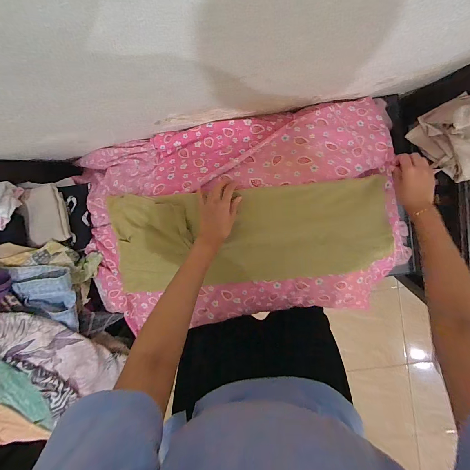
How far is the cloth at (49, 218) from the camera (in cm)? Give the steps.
Endpoints: (38, 185), (51, 241)
True size ~ 13.7 cm
Apparent size = sqrt((51 - 38)**2 + (241 - 185)**2) = 57 px
Focal length ~ 260 px
Depth = focal length * true size / apparent size = 260 * 13.7 / 57 = 62.5 cm
